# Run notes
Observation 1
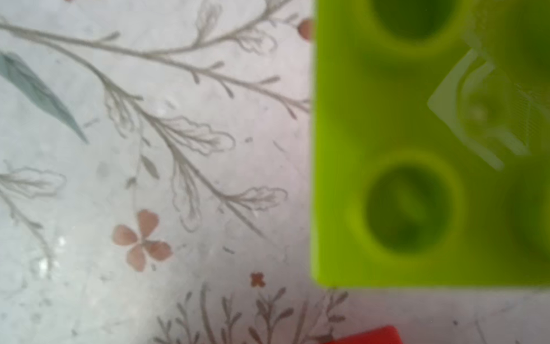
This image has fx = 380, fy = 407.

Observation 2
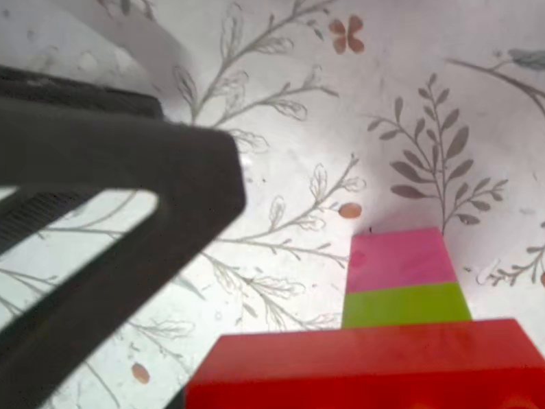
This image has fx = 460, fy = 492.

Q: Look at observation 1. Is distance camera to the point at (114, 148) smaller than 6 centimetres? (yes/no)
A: no
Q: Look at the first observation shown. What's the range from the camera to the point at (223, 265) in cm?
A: 9.7 centimetres
